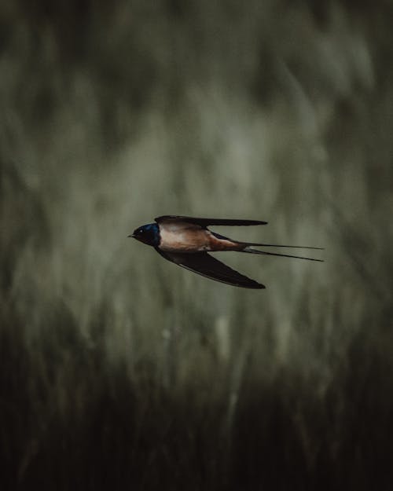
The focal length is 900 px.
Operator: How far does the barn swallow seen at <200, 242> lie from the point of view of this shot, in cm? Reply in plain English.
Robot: Estimated at 83.4cm.
